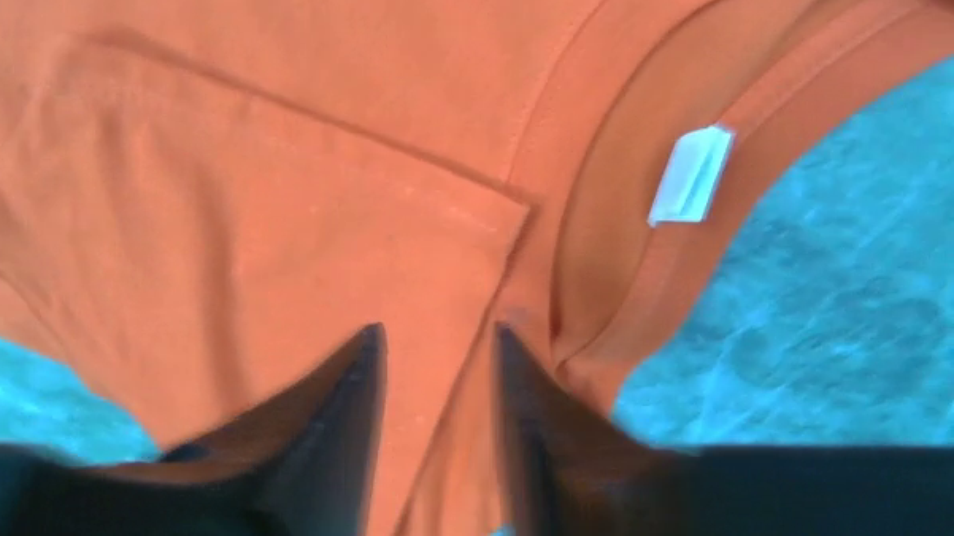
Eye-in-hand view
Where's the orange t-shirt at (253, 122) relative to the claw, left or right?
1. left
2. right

1

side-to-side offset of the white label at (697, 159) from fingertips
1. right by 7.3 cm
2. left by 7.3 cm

1

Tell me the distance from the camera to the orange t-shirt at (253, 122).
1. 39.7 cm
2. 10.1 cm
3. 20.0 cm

3

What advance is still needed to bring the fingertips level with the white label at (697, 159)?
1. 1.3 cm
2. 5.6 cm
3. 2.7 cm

2

